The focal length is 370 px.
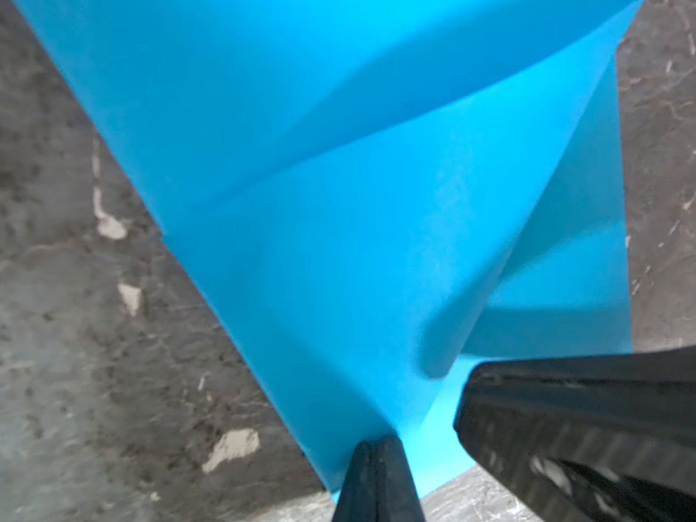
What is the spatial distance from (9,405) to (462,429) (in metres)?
0.083

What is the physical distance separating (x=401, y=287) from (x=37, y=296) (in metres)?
0.063

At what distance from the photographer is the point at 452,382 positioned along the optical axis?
0.302 feet

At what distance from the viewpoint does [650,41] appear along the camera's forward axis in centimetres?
7.9

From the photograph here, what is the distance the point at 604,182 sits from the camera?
0.289ft

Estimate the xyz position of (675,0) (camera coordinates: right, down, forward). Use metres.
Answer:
(0.074, -0.055, 0.077)

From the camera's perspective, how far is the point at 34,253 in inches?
2.55

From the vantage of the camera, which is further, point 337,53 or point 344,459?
point 344,459

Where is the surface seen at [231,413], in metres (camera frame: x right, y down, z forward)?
(-0.024, 0.030, 0.083)

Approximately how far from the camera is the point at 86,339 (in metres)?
0.071

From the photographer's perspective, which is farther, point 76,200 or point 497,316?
point 497,316

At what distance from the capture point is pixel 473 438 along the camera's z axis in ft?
0.239

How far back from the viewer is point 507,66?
0.218ft

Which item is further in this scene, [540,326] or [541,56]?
[540,326]

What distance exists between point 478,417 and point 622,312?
67mm

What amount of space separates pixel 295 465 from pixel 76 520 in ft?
0.145

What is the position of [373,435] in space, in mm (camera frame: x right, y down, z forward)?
(6, 39, 91)

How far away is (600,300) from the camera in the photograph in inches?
3.92

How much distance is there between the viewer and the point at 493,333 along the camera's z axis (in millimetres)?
92

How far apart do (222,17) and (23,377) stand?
67mm
